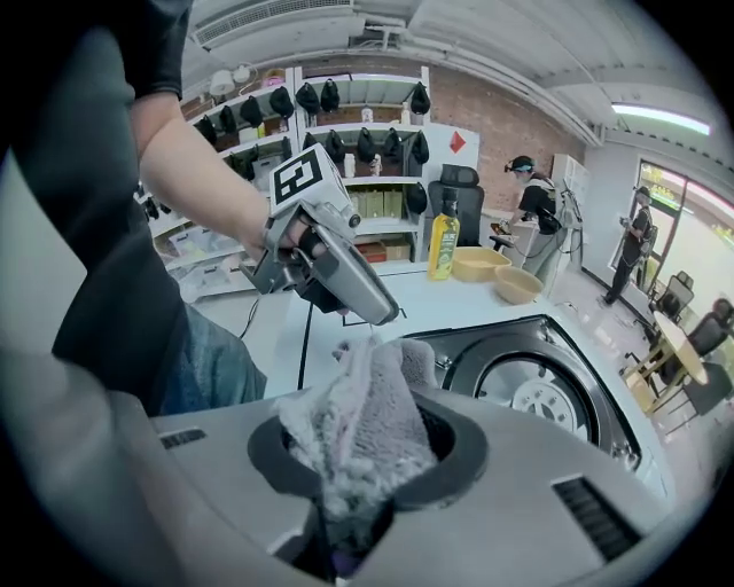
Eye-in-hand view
- Verify: point (319,325) has smaller depth from the camera than point (462,195). Reply YES or NO.
= YES
- Please report the distance between the lens and point (317,339). (Unit: mm)
= 288
- Tell me which of point (359,170) and point (526,289) sits nearer to the lens.
= point (526,289)
- the depth at point (232,257) (mm)?
= 1562
- Please tell me the depth of point (249,167) as seen from the camera. (Unit: mm)
= 1038
